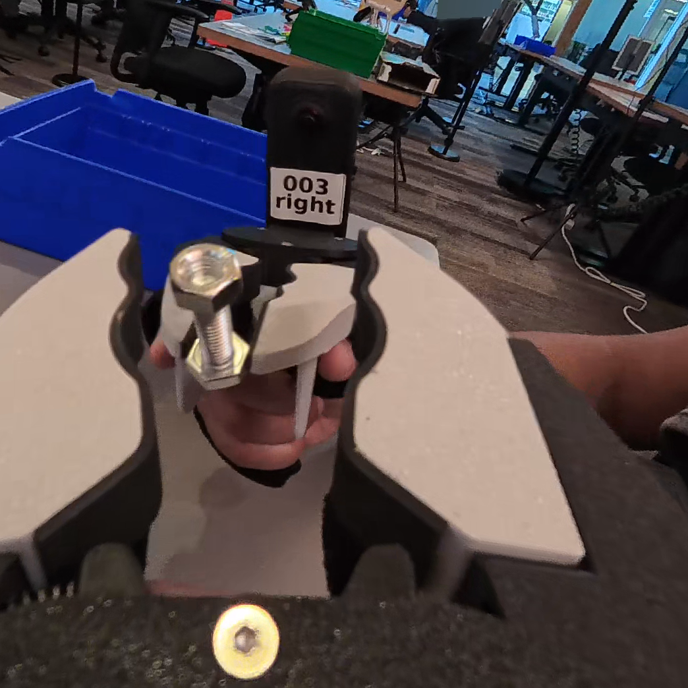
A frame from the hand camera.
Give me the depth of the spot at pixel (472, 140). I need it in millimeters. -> 4718
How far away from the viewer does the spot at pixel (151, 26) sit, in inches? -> 75.0
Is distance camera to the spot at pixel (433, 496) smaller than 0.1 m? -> yes
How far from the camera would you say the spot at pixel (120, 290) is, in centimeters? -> 9.5
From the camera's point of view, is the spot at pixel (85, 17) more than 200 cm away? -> yes
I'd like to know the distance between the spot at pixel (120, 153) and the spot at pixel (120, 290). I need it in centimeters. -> 53.6
